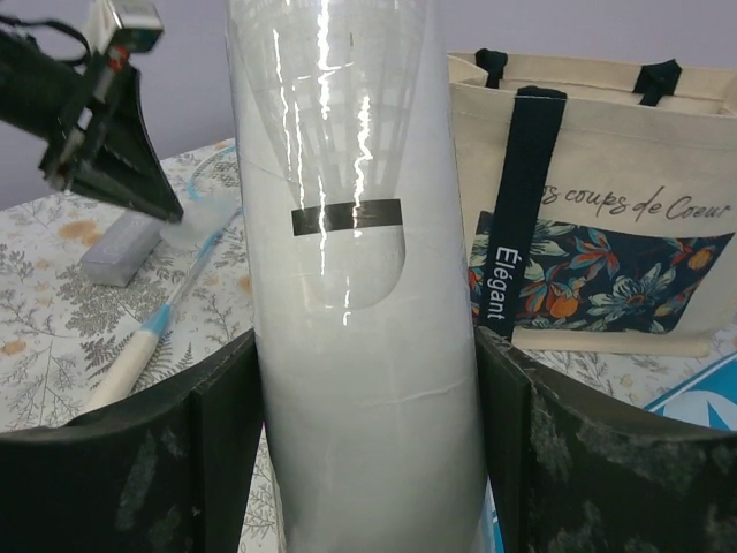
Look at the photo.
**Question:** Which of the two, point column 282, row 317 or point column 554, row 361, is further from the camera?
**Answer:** point column 554, row 361

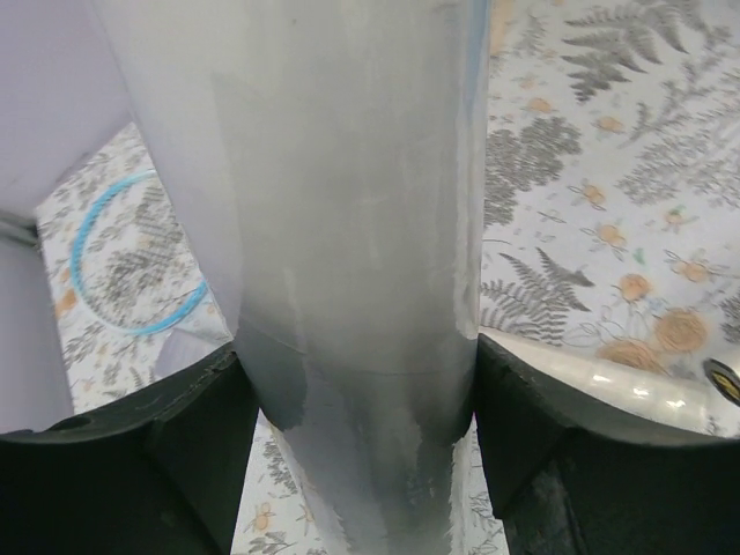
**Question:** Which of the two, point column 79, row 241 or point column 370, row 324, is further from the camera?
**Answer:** point column 79, row 241

